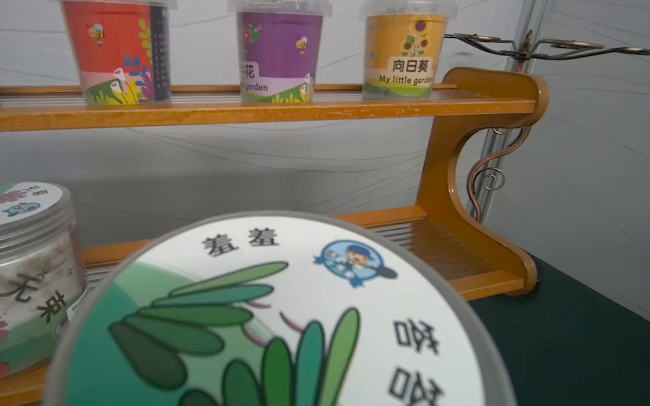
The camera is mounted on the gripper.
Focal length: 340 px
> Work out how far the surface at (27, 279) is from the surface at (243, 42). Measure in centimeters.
Roughly 18.4 cm.
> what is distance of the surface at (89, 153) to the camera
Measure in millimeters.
About 426 mm.
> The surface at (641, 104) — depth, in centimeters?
Approximately 57.4 cm.
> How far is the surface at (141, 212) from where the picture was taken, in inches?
Looks like 19.1 in.
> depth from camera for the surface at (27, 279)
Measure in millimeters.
Estimated at 163 mm.
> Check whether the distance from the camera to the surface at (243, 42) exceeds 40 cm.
No.
